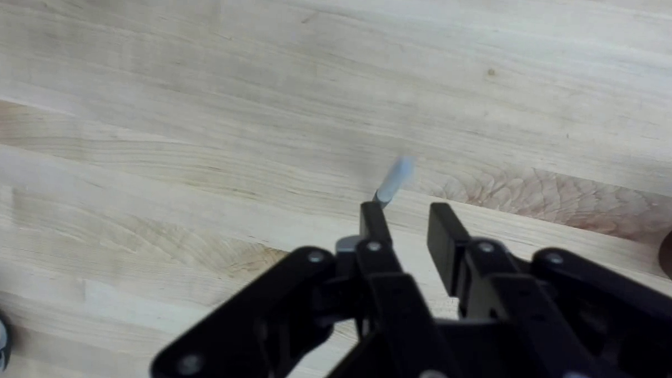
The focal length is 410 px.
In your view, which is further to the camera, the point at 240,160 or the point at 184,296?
the point at 184,296

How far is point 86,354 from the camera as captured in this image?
45.6 centimetres

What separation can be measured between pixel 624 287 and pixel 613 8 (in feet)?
0.891

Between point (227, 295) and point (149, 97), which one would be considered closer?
point (149, 97)

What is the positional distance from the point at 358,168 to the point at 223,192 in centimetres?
12.6

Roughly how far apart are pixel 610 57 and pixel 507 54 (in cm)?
7.3

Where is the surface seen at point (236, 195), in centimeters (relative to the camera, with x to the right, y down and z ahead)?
(-9.2, 0.6, 37.3)

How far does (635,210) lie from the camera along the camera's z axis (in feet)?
1.100

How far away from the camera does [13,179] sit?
0.396 metres

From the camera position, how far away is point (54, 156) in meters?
0.383

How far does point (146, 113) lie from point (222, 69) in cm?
8.3

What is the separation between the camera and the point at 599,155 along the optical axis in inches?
12.79

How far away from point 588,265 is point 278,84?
0.273 meters

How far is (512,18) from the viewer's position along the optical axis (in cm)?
30.2

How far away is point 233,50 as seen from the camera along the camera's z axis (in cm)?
33.3

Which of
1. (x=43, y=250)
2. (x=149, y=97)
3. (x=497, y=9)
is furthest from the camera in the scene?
(x=43, y=250)

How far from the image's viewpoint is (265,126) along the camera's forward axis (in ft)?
1.147

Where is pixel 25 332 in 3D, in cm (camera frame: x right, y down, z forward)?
(-34.9, 16.1, 45.6)

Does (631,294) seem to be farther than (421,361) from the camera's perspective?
Yes

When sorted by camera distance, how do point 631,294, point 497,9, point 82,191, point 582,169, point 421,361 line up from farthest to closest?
1. point 82,191
2. point 582,169
3. point 497,9
4. point 631,294
5. point 421,361

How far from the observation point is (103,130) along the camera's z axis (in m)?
0.369

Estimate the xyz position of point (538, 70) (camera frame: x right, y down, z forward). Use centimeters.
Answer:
(15.4, -9.0, 31.1)

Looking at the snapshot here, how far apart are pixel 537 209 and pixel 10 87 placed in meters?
0.477
